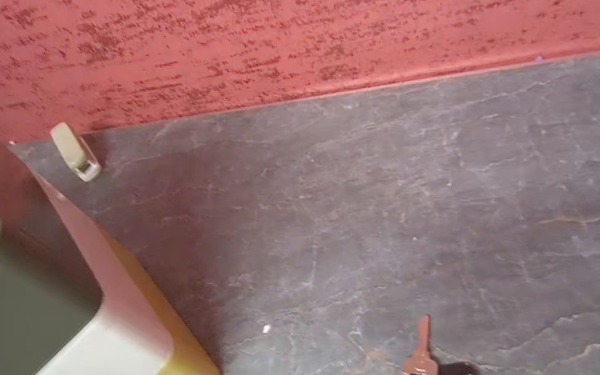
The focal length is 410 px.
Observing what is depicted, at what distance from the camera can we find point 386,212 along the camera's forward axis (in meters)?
0.388

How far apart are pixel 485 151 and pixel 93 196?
1.586 feet

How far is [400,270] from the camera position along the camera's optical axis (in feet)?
1.142

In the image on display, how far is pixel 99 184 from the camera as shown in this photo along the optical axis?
57.1 centimetres

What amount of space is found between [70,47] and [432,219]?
0.518 metres

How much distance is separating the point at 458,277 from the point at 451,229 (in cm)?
4.3

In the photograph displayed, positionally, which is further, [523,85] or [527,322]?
[523,85]

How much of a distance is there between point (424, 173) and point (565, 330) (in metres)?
0.173

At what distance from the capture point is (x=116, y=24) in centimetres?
53.5

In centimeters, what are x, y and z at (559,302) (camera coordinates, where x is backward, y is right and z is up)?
(-29.1, 18.9, -7.8)

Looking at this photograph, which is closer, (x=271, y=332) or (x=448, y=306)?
(x=448, y=306)

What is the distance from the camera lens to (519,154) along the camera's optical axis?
37.5 cm

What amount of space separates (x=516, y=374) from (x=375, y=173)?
0.209 meters

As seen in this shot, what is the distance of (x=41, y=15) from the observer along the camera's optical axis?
0.546 metres

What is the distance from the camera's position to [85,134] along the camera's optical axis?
0.663m

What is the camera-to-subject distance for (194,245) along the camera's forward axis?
17.58 inches

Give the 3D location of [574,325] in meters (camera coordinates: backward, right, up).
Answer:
(-0.279, 0.192, -0.090)

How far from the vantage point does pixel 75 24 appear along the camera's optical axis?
54.7cm

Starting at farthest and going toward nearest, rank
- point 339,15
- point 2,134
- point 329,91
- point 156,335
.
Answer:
1. point 2,134
2. point 329,91
3. point 339,15
4. point 156,335

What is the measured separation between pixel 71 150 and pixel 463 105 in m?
0.504

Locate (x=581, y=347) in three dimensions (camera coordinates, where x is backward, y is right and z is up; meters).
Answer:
(-0.270, 0.191, -0.101)

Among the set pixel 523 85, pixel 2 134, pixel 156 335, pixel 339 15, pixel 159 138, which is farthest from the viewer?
pixel 2 134

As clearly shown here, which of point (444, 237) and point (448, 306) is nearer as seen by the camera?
point (448, 306)
